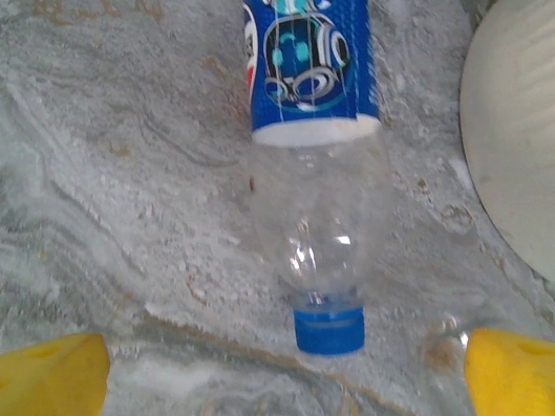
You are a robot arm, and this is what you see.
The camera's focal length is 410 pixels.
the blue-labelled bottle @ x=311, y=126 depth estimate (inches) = 6.3
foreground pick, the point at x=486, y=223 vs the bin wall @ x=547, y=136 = bin wall @ x=547, y=136
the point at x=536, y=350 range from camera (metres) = 0.078
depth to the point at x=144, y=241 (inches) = 7.5
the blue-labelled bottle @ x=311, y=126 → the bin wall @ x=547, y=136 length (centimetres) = 11.2
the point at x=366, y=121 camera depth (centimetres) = 16.4
